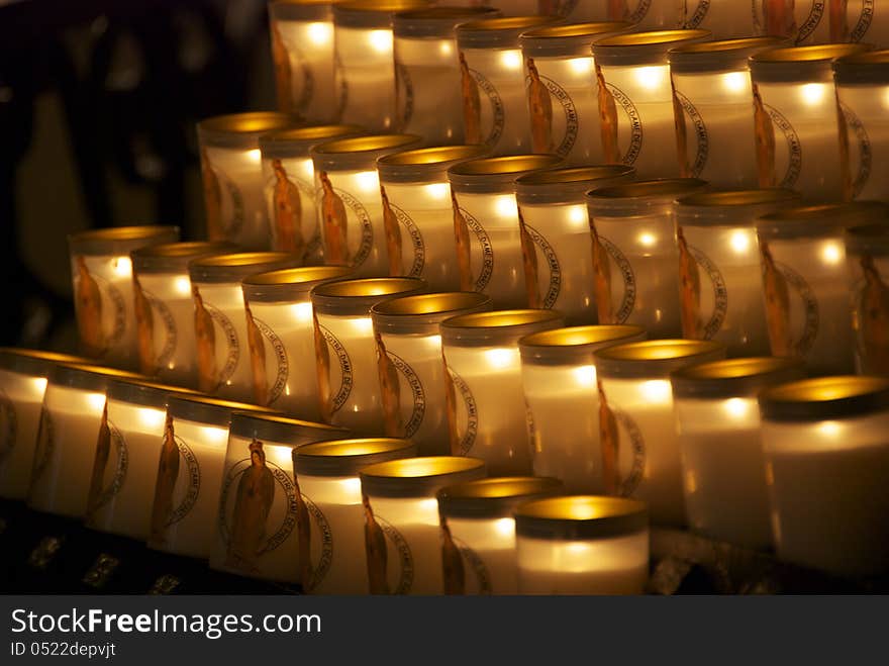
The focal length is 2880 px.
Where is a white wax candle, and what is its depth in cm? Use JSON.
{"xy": [188, 489], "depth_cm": 174.3}
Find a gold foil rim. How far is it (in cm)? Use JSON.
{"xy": [659, 350], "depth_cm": 154.6}
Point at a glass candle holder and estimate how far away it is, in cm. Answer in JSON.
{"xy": [727, 446], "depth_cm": 145.6}
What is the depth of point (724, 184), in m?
1.622
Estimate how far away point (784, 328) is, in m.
1.503
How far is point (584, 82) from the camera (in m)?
1.707
